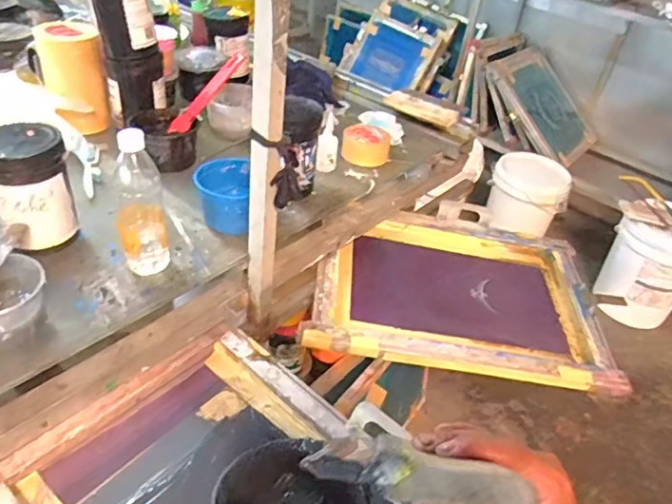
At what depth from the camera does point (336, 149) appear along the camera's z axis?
109.8cm

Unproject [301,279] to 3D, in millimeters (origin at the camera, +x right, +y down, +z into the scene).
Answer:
(-74, 59, 1195)

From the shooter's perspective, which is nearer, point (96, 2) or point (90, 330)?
point (90, 330)

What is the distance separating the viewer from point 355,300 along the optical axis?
1.040 meters

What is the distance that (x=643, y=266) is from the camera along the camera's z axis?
6.577 ft

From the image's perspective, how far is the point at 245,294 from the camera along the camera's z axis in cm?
89.9

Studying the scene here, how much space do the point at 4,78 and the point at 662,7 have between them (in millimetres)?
1986

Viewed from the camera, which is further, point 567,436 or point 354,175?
point 567,436

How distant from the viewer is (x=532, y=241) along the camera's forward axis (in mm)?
1203

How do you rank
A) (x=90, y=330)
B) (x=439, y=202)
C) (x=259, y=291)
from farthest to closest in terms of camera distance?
1. (x=439, y=202)
2. (x=259, y=291)
3. (x=90, y=330)

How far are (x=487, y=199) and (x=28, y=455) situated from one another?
211.0cm

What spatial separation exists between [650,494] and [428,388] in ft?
2.336

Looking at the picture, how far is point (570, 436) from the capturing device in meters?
1.715

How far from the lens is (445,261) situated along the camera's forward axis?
111.9cm

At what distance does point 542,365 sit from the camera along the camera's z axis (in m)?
0.948

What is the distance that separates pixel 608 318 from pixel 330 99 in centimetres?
156.7

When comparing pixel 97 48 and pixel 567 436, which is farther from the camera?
pixel 567 436

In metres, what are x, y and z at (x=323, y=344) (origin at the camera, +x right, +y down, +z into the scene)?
(-0.020, 0.153, 0.904)

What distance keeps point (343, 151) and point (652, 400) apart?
146.8 cm

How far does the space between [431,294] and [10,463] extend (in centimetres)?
71.4

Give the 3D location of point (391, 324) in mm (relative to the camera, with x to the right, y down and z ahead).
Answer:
(102, 134, 1011)

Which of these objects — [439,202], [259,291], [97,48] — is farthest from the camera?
[439,202]

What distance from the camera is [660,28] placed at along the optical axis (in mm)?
1968
